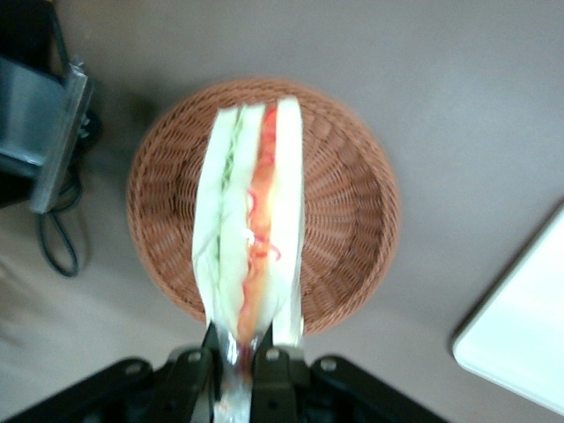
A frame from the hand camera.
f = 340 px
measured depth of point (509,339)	44.0 cm
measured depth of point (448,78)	35.4 cm
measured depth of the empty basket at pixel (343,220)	40.1 cm
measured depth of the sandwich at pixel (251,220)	15.7 cm
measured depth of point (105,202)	43.7 cm
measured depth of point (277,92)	32.4 cm
